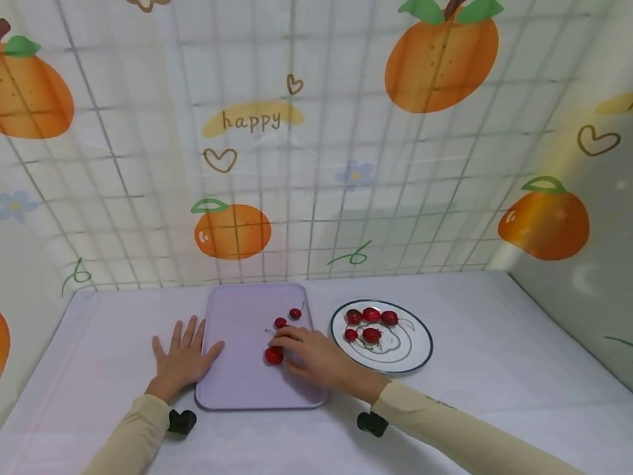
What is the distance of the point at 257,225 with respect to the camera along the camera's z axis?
64.1 centimetres

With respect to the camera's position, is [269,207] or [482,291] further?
[482,291]

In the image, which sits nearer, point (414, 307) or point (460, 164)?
point (460, 164)

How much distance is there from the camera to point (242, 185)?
573mm

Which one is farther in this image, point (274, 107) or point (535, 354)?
point (535, 354)

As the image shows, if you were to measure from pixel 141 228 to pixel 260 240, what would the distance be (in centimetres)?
24.9

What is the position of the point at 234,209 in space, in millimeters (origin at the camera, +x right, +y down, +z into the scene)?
(-155, -58, 604)

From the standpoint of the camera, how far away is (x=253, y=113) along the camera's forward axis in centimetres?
49.6

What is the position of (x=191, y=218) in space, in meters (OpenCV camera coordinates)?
(-0.242, -0.040, 0.602)

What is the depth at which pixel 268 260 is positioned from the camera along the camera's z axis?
0.717m

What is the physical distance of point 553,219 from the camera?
2.343 ft

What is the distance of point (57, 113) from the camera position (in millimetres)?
434

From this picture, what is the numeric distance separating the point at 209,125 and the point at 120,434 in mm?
488

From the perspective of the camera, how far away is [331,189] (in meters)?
0.613

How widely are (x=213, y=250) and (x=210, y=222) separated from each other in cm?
8.6

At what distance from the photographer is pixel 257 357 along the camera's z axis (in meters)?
0.584

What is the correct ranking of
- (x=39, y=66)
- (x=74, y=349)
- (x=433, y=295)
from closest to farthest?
(x=39, y=66)
(x=74, y=349)
(x=433, y=295)

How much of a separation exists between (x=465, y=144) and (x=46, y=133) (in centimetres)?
68.7

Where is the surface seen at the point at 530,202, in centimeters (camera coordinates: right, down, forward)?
(40.1, -7.5, 72.5)

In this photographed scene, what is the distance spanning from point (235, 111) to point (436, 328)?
22.05 inches

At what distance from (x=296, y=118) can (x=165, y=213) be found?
1.026 ft

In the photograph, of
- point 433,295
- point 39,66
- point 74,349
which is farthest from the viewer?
point 433,295

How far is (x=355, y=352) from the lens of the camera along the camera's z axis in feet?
2.022
